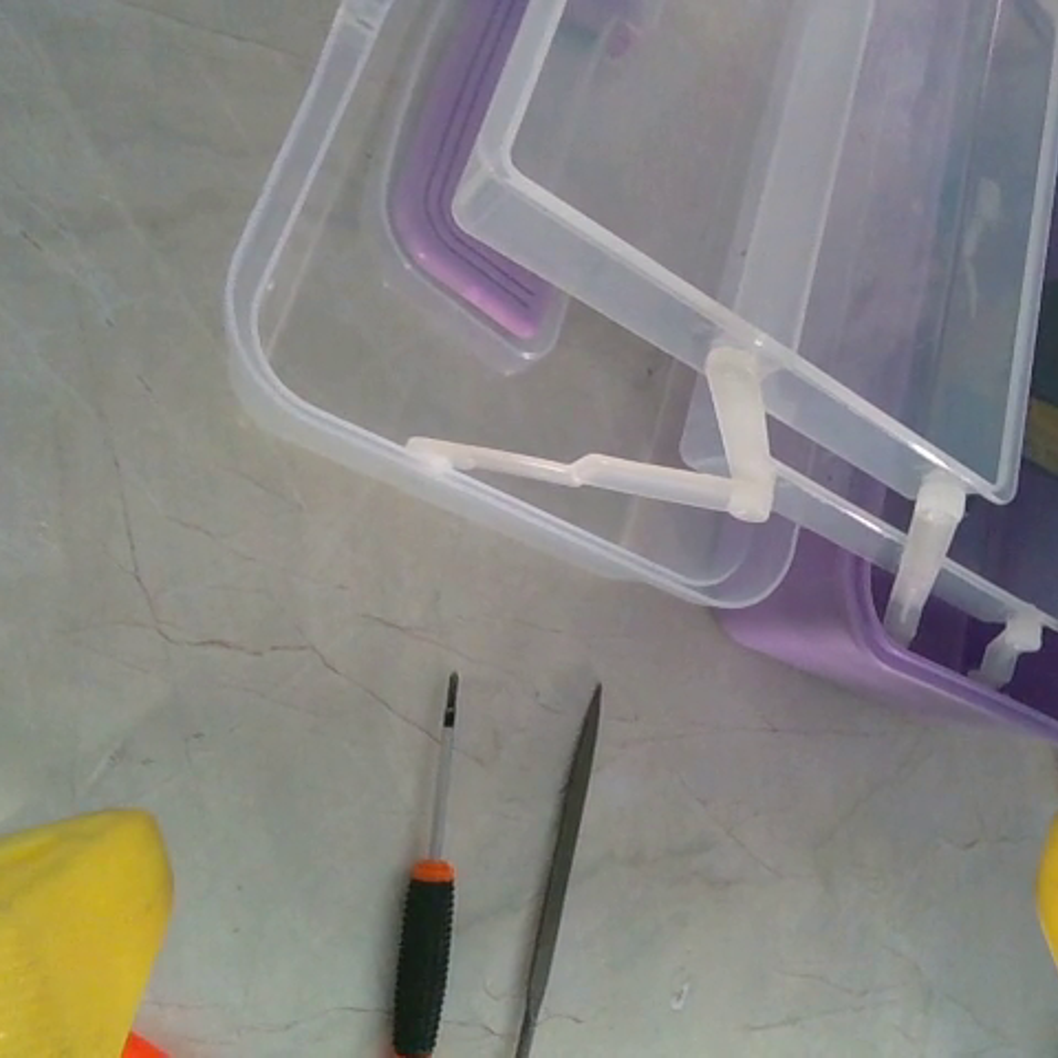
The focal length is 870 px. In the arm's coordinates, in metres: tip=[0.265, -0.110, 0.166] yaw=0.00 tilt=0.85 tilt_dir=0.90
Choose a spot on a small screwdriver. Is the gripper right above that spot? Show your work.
Small screwdriver: at (426, 970)
Spot straight below the gripper: (250, 761)
Gap right in the picture ≈ 0.044 m
Gap up in the picture ≈ -0.054 m
Picture right, in the arm's axes = (cos(yaw), sin(yaw)) = (cos(0.00), sin(0.00)) = (1.000, 0.000)
Picture up, in the arm's axes = (-sin(yaw), cos(yaw)) = (0.000, 1.000)
Move = gap right × picture right + gap up × picture up = 0.044 × (1.000, 0.000) + (-0.054) × (0.000, 1.000) = (0.044, -0.054) m
Goal = tip + move = (0.265, -0.110) + (0.044, -0.054) = (0.309, -0.164) m
Distance to move = √(0.044² + (-0.054)²) = 0.070 m
Lined up (within 0.02 m)? 0.070 ≥ 0.02, so no
